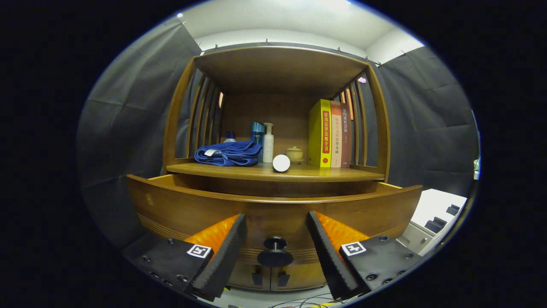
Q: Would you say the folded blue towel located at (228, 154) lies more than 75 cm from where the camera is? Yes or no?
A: No
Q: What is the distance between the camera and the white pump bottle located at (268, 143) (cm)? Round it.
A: 59 cm
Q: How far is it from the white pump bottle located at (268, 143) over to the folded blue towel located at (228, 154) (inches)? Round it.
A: 10 in
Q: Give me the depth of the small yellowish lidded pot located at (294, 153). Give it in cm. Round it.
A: 56 cm
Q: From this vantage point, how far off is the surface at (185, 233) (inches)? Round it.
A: 6 in
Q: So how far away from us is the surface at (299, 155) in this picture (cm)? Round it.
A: 57 cm
